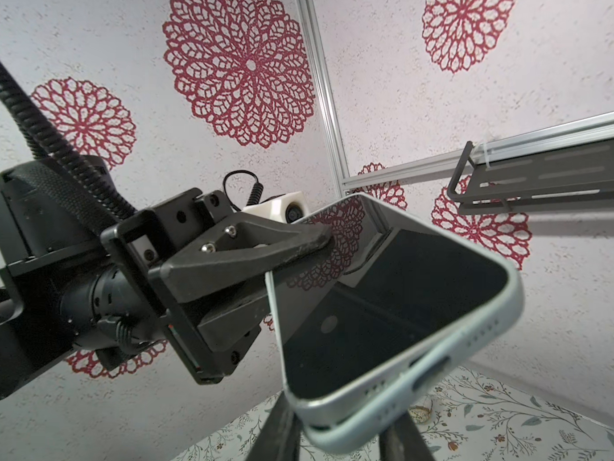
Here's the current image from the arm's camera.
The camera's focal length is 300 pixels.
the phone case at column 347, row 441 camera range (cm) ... 7
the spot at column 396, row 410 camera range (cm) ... 7
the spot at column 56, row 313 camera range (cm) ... 21
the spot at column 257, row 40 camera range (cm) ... 79
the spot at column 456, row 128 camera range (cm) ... 54
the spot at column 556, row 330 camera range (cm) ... 47
